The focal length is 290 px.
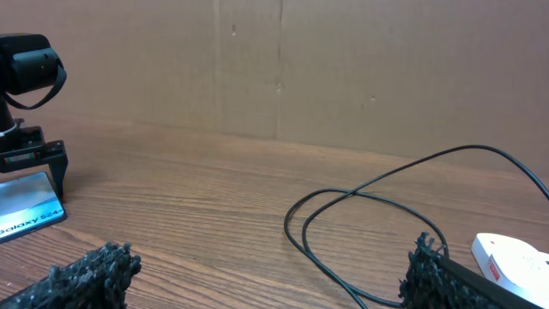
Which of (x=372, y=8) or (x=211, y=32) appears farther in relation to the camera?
(x=211, y=32)

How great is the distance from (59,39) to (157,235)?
2.137ft

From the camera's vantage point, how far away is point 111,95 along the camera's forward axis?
2.412 feet

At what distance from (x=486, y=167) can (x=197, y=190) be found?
548 mm

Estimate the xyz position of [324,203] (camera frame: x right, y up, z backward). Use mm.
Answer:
(76, -75, -441)

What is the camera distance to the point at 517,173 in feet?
1.792

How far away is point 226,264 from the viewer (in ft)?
1.081

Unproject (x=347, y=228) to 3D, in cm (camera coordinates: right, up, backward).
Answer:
(9.9, -10.0, -39.2)

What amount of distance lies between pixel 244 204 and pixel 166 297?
0.174 metres

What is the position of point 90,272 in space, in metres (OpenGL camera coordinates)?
(-0.047, -0.030, -0.073)

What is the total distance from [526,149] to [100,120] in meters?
0.953

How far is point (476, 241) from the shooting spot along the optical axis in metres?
0.347

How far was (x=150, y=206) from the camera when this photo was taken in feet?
1.392

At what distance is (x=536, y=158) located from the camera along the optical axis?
0.539 metres

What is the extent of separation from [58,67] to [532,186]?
0.769 meters

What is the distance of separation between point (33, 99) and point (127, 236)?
0.716 metres

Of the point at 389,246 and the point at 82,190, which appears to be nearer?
the point at 389,246

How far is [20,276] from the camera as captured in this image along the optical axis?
30.6 cm

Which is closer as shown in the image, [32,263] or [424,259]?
[424,259]

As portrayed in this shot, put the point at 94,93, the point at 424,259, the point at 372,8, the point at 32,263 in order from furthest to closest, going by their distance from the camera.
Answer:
the point at 94,93
the point at 372,8
the point at 32,263
the point at 424,259

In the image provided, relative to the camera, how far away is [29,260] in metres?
0.325

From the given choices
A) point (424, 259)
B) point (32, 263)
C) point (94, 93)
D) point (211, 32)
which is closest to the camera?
point (424, 259)

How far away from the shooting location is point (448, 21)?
489 mm
